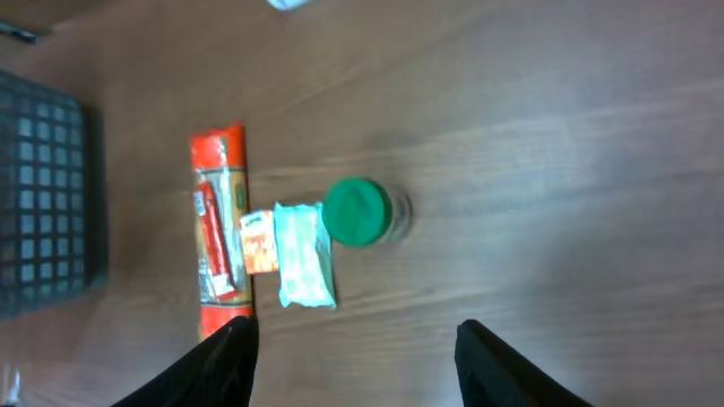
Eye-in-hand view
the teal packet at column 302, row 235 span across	0.066 m
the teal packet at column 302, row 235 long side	0.124 m
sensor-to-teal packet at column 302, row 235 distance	0.439 m
